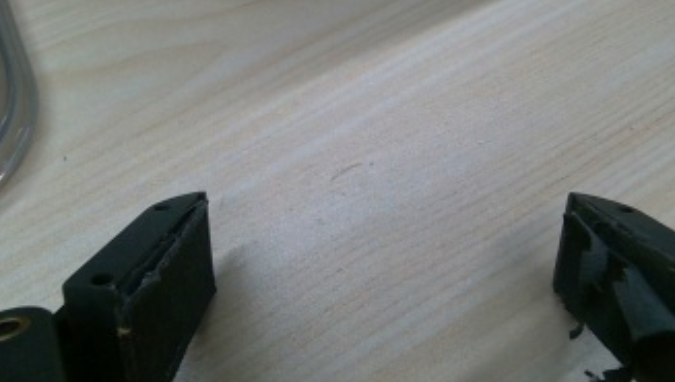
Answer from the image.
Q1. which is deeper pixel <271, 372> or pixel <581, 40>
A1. Pixel <581, 40>.

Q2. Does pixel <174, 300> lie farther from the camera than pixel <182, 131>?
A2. Nope.

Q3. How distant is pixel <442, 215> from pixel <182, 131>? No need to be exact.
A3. About 7 cm.

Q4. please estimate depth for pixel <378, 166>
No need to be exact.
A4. About 12 cm.

